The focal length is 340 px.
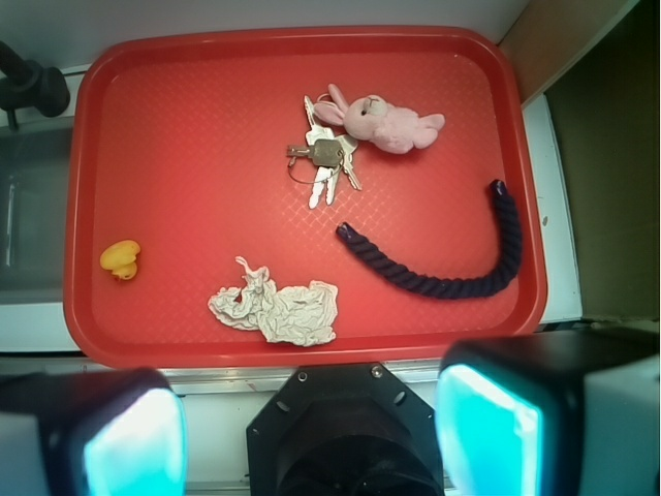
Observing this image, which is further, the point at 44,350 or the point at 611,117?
the point at 44,350

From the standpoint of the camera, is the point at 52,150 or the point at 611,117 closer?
the point at 611,117

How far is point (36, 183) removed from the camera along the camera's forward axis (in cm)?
30.1

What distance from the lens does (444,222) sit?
11.58 inches

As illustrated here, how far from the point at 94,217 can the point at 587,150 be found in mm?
434

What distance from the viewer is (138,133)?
302 millimetres

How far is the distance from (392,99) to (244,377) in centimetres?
27.5

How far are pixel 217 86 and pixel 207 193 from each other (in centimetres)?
10.2

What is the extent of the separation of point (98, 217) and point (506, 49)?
409 mm

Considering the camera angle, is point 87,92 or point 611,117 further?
point 87,92

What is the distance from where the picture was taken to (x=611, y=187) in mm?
252

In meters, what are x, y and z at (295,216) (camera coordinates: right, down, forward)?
(-0.016, -0.031, 0.294)

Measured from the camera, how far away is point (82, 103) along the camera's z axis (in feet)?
0.972

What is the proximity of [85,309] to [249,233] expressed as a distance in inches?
6.11

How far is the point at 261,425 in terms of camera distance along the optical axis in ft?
0.856

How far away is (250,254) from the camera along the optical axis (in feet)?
0.955

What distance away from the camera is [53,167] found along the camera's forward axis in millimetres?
302

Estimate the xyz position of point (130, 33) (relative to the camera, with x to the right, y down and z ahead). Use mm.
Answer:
(-171, -205, 298)

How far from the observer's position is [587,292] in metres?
0.287

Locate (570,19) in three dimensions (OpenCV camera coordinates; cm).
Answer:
(19.0, -17.3, 22.4)

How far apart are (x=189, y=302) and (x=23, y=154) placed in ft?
0.730
